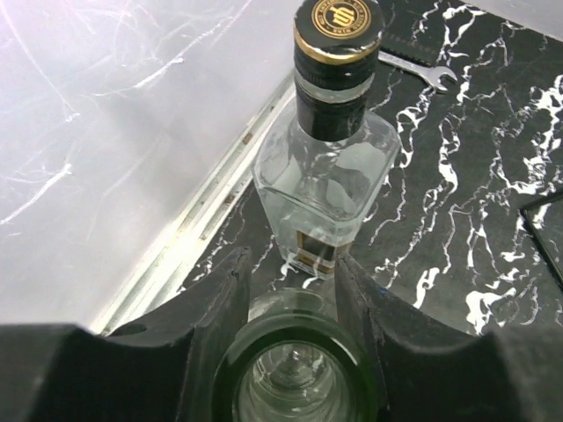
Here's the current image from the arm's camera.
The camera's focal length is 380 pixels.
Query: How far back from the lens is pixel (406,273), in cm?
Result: 36.2 cm
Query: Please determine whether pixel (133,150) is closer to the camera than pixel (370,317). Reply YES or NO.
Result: NO
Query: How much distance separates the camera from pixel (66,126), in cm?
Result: 25.1 cm
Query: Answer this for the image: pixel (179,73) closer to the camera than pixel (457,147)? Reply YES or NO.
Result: YES
